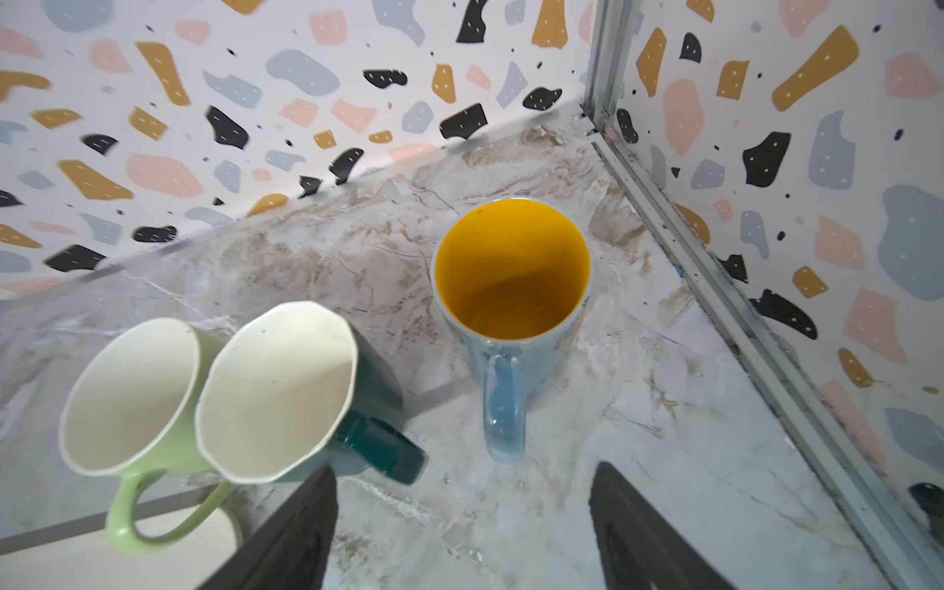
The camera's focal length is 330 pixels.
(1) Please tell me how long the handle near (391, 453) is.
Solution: 4 cm
